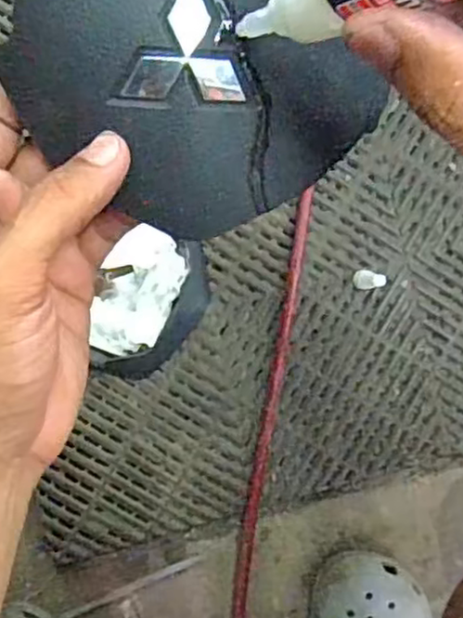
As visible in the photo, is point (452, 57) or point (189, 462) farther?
point (189, 462)

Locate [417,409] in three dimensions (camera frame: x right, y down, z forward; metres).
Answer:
(0.183, 0.100, 0.705)

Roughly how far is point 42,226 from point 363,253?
1.680ft

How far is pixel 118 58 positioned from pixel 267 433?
492 mm

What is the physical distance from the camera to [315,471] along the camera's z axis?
68.9cm

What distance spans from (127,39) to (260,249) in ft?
1.455

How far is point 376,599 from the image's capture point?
2.209 feet

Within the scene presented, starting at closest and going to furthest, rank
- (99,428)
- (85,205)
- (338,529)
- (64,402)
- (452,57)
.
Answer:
(452,57), (85,205), (64,402), (99,428), (338,529)

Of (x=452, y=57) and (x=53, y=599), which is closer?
(x=452, y=57)

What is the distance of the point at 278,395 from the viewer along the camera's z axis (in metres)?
0.672

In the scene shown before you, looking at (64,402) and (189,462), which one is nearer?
(64,402)

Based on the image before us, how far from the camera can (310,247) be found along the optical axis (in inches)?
26.67

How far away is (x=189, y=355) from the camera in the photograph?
2.161 feet

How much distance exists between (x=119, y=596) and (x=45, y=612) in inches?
2.87

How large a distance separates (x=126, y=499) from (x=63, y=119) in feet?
1.584

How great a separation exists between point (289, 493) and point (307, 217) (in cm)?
27.1

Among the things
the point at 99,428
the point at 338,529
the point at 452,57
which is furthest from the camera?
the point at 338,529

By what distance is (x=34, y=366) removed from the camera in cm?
22.3

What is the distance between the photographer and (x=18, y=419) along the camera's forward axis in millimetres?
228

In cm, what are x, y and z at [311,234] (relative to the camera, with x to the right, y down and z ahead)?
(7.7, -7.3, 67.7)

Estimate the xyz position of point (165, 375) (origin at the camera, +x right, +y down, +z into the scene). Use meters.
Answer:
(-0.064, 0.064, 0.654)

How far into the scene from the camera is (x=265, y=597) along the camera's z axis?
0.692 metres

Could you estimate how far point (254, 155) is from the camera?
0.253 meters
